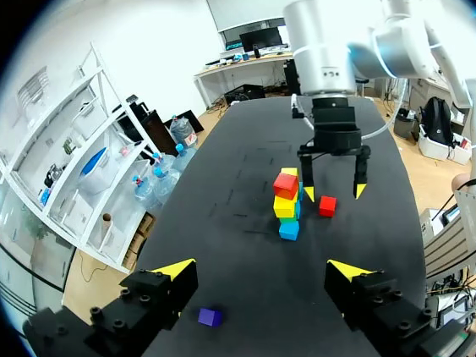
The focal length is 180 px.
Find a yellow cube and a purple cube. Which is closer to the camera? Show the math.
Yellow cube: pixel (284, 206), depth ≈ 28.5 cm
Purple cube: pixel (210, 316), depth ≈ 25.3 cm
Comparison: 25.3 < 28.5
Closer to the camera: purple cube
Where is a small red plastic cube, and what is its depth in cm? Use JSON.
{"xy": [328, 202], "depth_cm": 33.6}
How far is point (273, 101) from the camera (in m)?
0.74
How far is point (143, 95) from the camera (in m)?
1.66
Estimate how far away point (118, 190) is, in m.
1.52
